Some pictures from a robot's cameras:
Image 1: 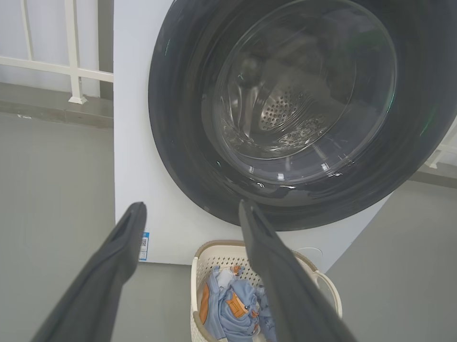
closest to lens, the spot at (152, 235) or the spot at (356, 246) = spot at (152, 235)
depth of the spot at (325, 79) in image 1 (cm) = 41
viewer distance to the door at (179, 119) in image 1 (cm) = 34
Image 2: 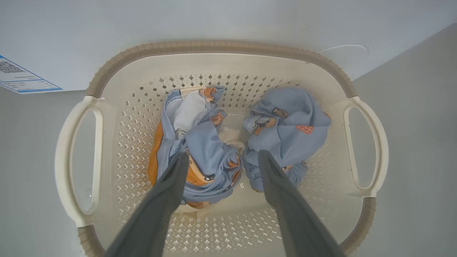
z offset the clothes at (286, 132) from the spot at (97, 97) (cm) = 4
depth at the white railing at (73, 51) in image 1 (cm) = 86
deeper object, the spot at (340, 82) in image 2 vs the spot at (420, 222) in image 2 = spot at (420, 222) in image 2
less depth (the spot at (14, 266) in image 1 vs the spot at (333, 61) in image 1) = spot at (333, 61) in image 1
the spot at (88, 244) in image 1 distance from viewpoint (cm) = 56
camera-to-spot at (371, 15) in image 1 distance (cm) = 34
